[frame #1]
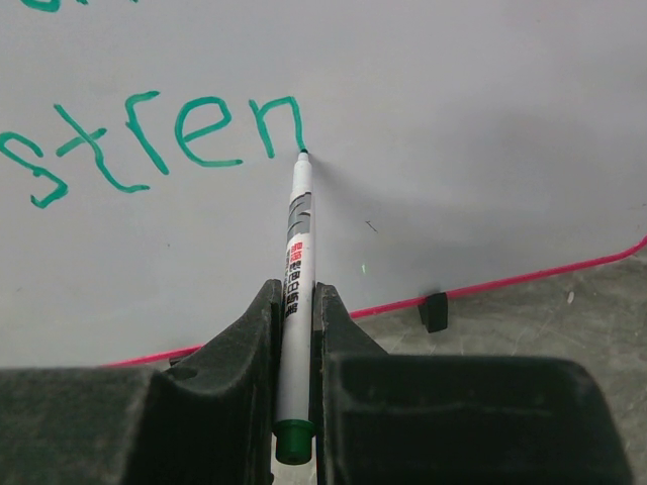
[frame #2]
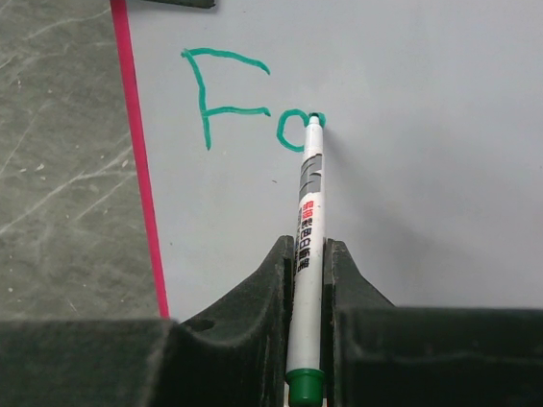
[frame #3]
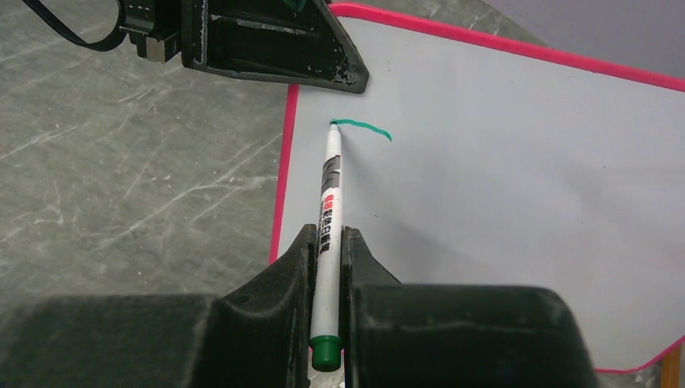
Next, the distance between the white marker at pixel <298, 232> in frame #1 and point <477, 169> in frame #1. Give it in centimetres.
11.5
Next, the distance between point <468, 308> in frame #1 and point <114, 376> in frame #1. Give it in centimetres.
29.4
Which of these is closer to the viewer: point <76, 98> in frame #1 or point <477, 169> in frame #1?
point <76, 98> in frame #1
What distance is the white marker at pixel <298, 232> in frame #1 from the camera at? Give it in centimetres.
15.2
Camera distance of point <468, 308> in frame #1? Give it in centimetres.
30.3
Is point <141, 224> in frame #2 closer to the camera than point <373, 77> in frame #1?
nope
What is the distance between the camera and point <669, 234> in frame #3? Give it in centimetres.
26.7
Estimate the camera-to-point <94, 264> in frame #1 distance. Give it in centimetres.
21.9
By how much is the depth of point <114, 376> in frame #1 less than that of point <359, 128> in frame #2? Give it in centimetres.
16.8
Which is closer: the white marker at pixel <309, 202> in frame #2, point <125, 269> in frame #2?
white marker at pixel <309, 202> in frame #2
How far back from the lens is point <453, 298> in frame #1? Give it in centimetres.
30.3
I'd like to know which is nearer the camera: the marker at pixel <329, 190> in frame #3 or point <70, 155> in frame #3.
marker at pixel <329, 190> in frame #3
